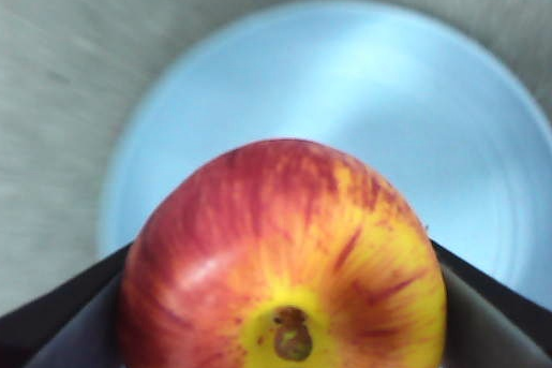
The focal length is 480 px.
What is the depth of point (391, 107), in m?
0.23
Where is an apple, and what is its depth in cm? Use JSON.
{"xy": [284, 262], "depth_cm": 8.7}
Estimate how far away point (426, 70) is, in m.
0.23
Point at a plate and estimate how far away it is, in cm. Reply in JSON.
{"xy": [377, 82], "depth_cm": 23.6}
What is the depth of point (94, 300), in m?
0.09
